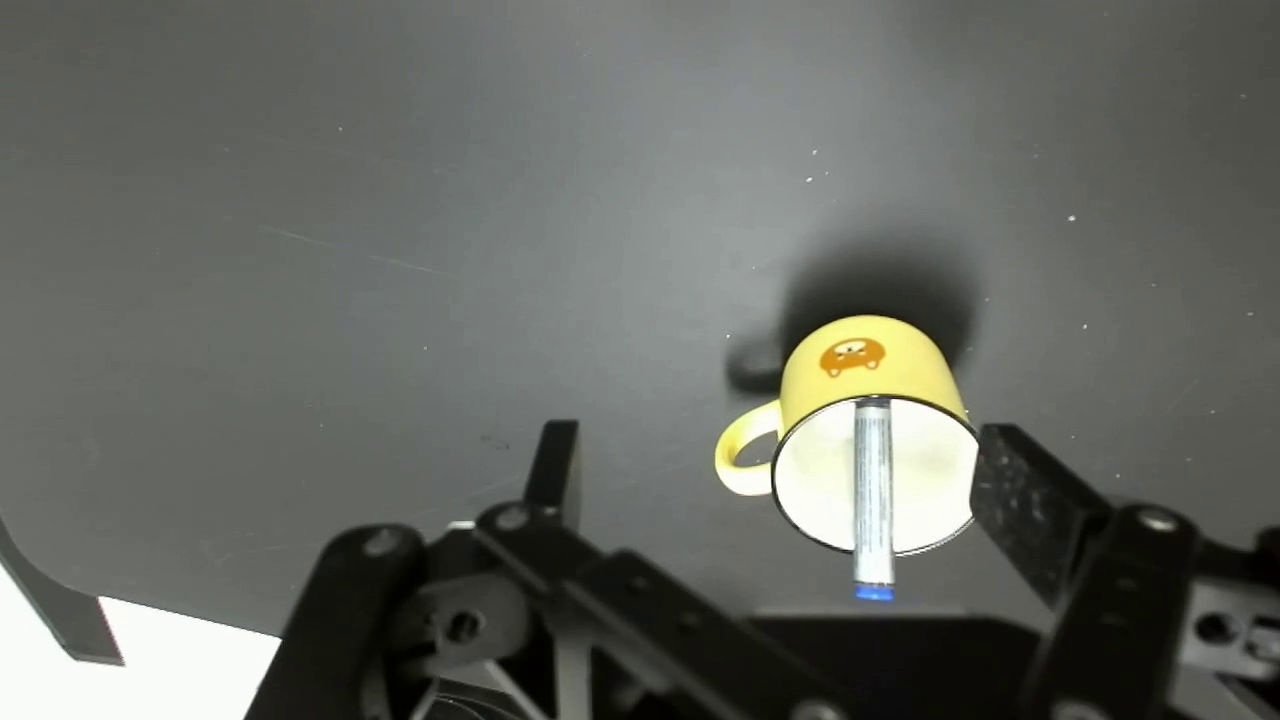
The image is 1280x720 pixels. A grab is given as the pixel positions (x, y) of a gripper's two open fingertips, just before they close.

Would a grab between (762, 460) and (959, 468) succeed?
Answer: Yes

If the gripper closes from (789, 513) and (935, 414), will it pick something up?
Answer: No

